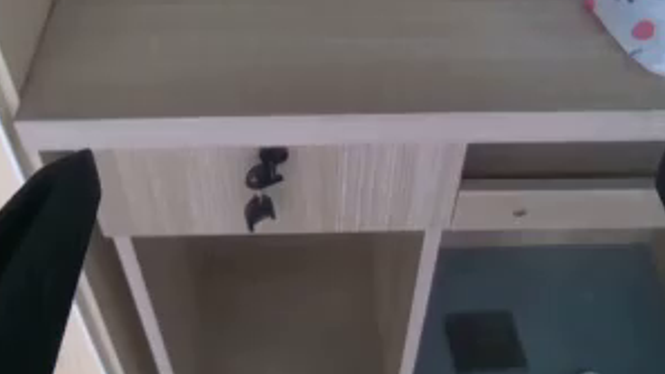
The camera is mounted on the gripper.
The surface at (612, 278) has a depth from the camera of 1235 mm.
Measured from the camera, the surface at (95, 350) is 720 mm away.
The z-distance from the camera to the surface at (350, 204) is 592 mm.
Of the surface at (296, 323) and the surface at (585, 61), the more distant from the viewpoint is the surface at (296, 323).
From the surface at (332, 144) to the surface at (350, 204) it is 85 mm.
